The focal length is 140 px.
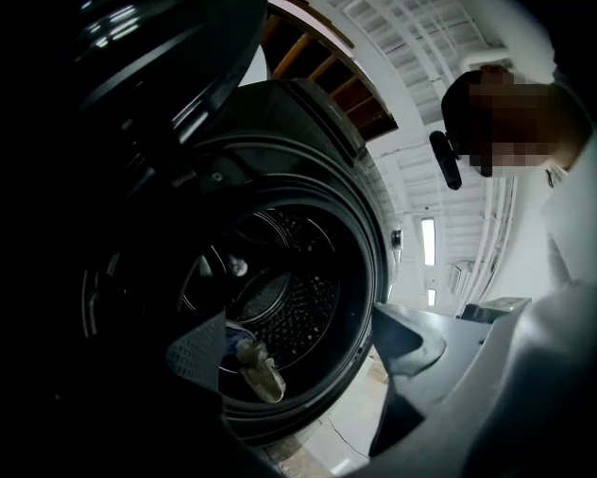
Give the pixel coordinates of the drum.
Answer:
[308,292]

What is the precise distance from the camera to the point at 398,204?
1.854 metres

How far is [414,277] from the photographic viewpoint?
10.018 ft

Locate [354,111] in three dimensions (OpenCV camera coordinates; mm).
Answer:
(622, -1409, 1202)

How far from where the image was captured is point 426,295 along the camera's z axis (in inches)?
126.17

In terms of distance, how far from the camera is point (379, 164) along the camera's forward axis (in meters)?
1.557

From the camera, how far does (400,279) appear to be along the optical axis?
3.495 m

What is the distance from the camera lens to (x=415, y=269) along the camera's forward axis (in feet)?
9.306

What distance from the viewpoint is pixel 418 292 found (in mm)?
3318

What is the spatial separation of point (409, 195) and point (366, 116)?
1.310 metres

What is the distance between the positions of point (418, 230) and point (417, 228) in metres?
0.077

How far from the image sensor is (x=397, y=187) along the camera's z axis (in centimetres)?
167.9

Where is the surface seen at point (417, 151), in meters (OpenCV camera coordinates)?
(1.365, -1.001, 1.187)

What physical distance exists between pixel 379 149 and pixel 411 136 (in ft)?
1.324
